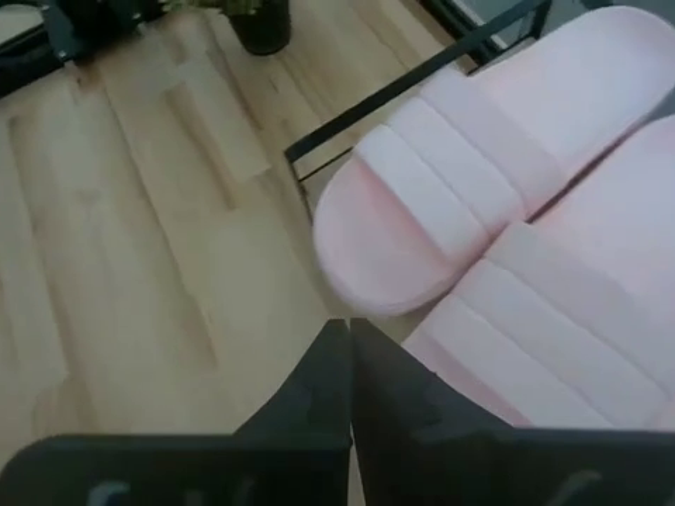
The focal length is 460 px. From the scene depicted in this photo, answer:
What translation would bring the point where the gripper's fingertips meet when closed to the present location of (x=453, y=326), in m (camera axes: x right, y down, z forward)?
(0.052, 0.016, 0.112)

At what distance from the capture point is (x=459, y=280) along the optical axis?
0.23m

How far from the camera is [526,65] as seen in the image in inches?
11.04

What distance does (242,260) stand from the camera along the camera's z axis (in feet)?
1.47

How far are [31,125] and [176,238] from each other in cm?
28.4

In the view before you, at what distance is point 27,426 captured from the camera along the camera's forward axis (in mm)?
407

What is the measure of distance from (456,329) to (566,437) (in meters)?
0.19

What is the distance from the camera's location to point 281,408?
0.06m

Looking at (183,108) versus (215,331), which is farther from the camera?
(183,108)

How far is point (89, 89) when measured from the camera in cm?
57.0

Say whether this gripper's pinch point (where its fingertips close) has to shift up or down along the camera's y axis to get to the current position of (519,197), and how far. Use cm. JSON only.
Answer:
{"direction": "up", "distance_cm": 4.6}

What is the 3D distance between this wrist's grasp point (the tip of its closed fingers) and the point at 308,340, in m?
0.31

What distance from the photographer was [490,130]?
0.23 m

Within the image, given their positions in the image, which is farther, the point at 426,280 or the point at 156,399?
the point at 156,399

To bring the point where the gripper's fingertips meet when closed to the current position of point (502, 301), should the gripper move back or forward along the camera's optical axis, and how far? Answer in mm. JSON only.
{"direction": "forward", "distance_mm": 103}

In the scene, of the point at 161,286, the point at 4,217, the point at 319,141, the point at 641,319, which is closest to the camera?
the point at 641,319

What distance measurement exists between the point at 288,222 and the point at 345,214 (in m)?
0.21

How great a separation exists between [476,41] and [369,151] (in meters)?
0.12

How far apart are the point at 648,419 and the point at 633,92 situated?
178mm

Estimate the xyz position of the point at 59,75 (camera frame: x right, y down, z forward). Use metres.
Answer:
(-0.374, -0.240, 0.588)

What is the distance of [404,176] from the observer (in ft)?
0.79

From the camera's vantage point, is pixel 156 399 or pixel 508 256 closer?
pixel 508 256

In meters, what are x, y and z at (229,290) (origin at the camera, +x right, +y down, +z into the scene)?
(-0.105, 0.036, 0.438)

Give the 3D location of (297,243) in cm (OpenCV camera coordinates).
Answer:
(-4.0, -0.9, 45.0)

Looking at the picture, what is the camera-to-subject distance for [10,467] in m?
0.03

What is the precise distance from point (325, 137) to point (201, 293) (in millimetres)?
231

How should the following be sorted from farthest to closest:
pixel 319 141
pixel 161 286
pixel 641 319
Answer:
pixel 161 286 → pixel 319 141 → pixel 641 319
